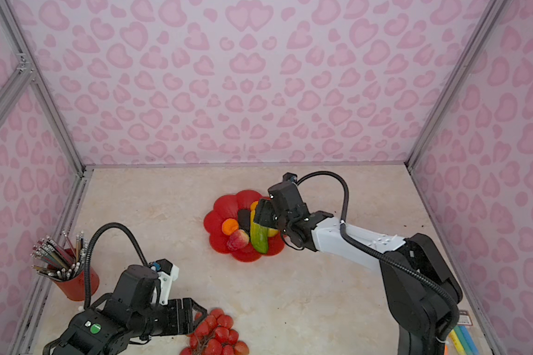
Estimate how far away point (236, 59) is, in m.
0.977
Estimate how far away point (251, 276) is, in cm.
96.3
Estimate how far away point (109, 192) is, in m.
1.178
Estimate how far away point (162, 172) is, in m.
1.224
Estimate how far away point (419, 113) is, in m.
1.116
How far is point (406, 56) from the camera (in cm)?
96.7
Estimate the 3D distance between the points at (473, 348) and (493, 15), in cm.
80.9
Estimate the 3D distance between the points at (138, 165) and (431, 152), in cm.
101.7
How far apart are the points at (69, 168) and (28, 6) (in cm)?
52.8
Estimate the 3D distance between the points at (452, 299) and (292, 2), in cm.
75.0
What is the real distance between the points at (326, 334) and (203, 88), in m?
0.760
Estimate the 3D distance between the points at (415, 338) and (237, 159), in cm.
83.9
